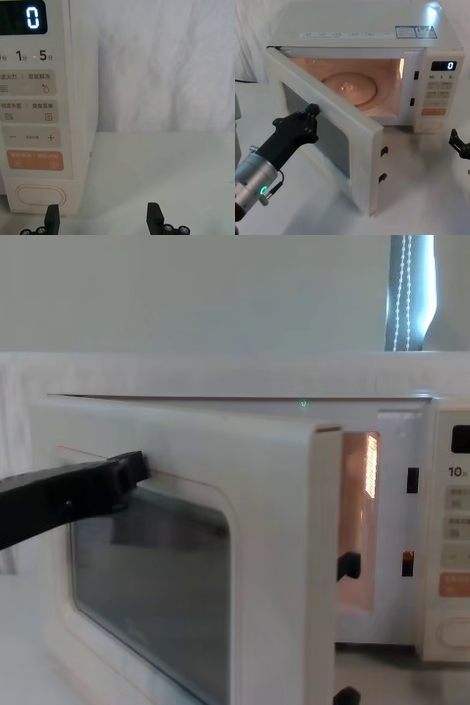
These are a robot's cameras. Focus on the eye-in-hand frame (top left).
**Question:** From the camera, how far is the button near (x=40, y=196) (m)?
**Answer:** Approximately 0.244 m.

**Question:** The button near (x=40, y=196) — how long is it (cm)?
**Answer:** Approximately 5.5 cm.

